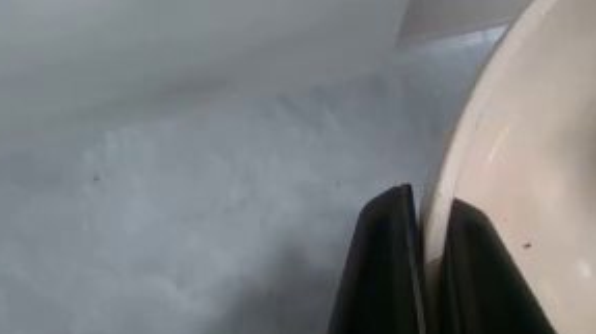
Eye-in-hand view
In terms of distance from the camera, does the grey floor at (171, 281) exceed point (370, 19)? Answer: Yes.
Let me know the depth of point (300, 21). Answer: 45.6 centimeters.
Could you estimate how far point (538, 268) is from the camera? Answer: 15.9 centimeters.
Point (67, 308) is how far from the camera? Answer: 70.4 centimeters.
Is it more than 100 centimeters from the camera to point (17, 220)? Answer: No.
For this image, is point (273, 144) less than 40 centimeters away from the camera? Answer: No.
